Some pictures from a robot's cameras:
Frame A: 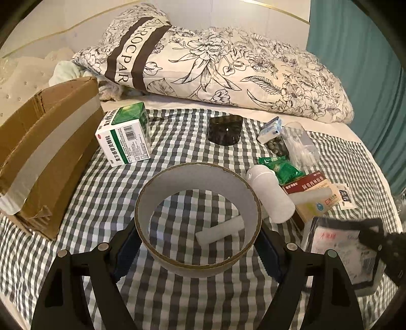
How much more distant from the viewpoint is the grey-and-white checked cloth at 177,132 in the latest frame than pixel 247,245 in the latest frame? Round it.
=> roughly 25 cm
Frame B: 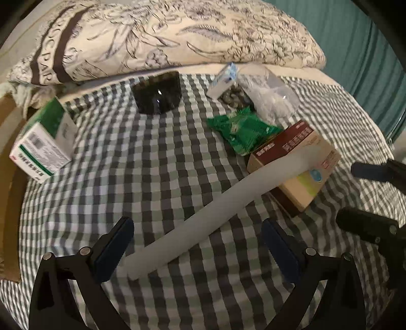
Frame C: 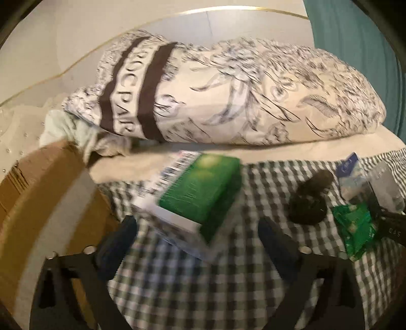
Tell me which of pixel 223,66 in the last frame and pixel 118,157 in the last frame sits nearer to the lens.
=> pixel 223,66 in the last frame
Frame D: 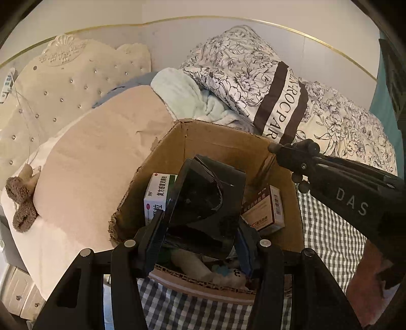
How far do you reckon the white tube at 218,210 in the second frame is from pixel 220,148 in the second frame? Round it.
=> roughly 8 cm
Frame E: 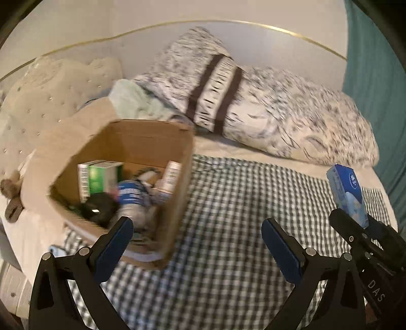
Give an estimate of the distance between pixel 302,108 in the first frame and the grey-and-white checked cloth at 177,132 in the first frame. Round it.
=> roughly 42 cm
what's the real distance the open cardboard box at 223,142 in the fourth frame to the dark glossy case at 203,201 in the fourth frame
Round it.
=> roughly 24 cm
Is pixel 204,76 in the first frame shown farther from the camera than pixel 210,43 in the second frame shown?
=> yes
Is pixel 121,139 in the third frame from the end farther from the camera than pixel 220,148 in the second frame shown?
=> yes
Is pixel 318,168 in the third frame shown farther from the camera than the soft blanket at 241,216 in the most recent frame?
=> no
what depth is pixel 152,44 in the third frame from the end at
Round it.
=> roughly 25 cm
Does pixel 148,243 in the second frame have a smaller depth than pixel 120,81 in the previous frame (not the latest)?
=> yes
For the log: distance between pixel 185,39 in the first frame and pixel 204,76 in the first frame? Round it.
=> roughly 14 cm
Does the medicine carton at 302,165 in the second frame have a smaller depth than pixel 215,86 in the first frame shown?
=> yes
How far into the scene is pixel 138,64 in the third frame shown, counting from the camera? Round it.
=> roughly 23 cm
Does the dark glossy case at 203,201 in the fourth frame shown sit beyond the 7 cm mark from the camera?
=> yes
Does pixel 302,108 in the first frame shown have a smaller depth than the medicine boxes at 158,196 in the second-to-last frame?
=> no
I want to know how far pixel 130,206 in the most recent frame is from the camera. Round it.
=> roughly 26 cm
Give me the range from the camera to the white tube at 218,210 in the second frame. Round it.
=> roughly 12 cm
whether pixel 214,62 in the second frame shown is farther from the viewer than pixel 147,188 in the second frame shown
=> yes
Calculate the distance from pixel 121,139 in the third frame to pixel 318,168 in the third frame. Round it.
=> roughly 44 cm
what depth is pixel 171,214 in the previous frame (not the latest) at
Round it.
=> roughly 10 cm
